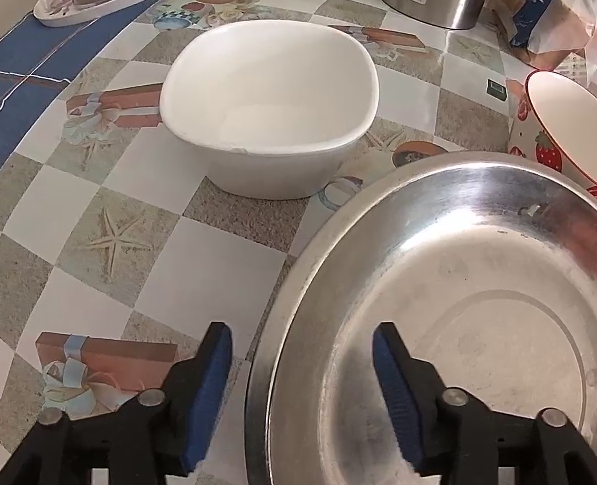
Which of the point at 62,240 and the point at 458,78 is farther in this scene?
the point at 458,78

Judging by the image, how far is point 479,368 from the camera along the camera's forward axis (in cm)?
13.8

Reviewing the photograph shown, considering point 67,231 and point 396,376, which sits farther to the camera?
point 67,231

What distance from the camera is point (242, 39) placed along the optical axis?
0.191 meters

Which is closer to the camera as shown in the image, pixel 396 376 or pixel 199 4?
pixel 396 376

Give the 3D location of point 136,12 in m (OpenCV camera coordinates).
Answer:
(-0.183, -0.258, 0.301)

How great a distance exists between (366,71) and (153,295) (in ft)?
0.547

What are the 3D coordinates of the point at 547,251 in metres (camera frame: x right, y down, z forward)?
(0.138, 0.005, 0.159)

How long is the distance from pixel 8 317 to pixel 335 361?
0.661ft

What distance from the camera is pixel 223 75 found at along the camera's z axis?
0.205 m

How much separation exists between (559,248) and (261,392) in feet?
0.566

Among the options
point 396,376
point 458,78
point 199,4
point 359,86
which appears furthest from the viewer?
point 199,4

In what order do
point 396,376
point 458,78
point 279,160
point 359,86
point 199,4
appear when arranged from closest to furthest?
point 396,376 < point 279,160 < point 359,86 < point 458,78 < point 199,4

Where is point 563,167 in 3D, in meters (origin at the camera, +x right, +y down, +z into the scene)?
(0.157, -0.044, 0.160)

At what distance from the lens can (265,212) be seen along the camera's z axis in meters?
0.201

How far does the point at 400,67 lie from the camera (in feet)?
0.866

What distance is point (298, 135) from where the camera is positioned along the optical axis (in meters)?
0.224

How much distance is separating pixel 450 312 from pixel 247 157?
115 mm

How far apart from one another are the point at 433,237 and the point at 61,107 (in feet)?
0.999

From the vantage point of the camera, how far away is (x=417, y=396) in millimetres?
79

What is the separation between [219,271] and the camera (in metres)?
0.185

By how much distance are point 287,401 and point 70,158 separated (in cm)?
22.6

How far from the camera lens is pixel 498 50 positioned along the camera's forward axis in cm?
29.7
